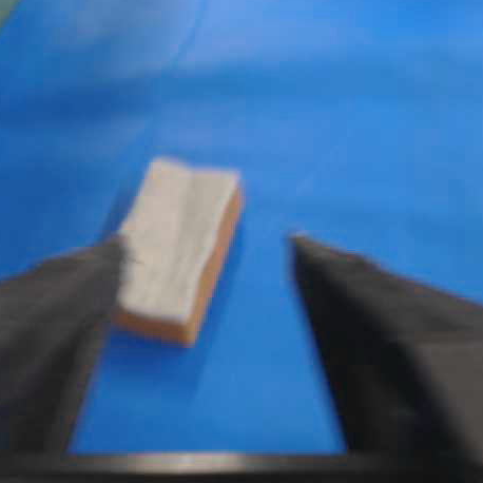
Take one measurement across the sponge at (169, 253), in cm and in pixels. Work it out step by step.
True size ≈ 10.2 cm
Edge pixels: (142, 334), (198, 167)
Size in pixels = √((198 - 142)² + (334 - 167)²) = 176 px
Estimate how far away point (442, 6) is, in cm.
55.7
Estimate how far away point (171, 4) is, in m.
0.577
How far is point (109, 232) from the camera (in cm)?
41.1
